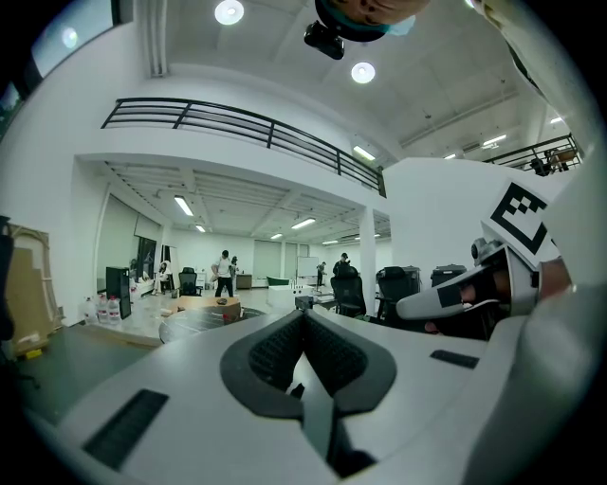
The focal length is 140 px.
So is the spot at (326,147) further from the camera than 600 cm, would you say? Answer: No.
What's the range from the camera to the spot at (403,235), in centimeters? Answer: About 310.7 cm from the camera.
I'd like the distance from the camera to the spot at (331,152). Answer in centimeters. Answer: Roughly 279.5 cm.
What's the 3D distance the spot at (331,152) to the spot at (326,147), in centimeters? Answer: Estimated: 17.2 cm.
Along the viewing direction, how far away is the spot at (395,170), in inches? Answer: 129.7 in or so.
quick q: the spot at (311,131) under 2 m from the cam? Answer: No.
